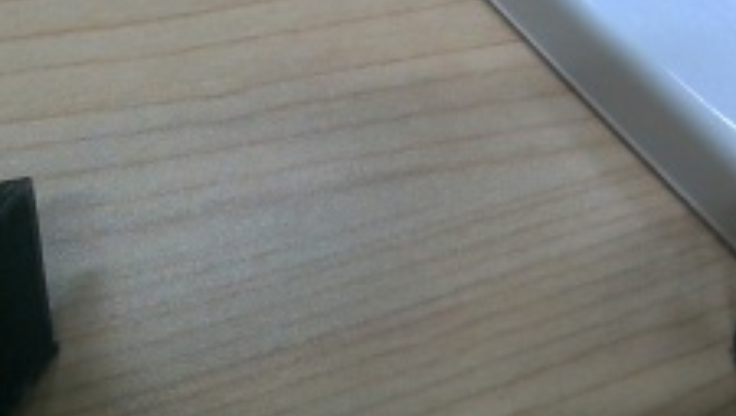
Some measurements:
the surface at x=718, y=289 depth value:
0.11 m
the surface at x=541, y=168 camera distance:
0.11 m
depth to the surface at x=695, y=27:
0.11 m
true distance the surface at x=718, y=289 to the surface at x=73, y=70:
0.11 m
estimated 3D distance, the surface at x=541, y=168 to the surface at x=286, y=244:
0.04 m
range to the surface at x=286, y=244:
0.11 m
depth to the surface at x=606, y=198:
0.11 m
